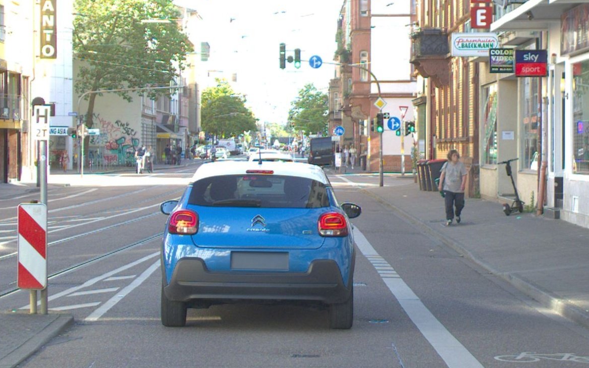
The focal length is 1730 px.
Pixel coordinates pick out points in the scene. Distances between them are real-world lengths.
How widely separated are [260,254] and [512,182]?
31.7m

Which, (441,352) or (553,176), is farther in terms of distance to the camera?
(553,176)

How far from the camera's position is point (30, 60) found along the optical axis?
7695 cm

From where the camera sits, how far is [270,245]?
14356 millimetres

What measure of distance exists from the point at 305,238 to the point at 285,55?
197ft

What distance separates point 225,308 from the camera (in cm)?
1504

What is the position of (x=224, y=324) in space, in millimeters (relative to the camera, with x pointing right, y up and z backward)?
(-628, -1253, -15581)

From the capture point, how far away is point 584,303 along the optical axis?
17625mm

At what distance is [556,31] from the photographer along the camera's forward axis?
36078 mm

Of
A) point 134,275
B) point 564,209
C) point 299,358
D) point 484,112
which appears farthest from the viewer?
point 484,112

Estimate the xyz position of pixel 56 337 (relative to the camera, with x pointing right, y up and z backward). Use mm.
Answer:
(-1909, -1220, -13880)

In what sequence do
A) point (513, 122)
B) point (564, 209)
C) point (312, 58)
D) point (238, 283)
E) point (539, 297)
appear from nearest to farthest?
point (238, 283), point (539, 297), point (564, 209), point (513, 122), point (312, 58)

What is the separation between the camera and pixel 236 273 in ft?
47.1

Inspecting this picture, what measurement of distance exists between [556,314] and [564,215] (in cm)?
1691

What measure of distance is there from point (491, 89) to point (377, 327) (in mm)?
35160

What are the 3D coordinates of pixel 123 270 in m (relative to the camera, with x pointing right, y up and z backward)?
(-2.23, -1.12, -22.63)

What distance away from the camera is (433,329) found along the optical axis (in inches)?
604

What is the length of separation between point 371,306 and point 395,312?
0.71m

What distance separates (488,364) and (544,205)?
2628 cm

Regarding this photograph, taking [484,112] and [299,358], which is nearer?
[299,358]

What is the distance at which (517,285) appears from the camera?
21.5 metres

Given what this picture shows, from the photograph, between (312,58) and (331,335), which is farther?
(312,58)

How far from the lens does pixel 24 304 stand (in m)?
17.7
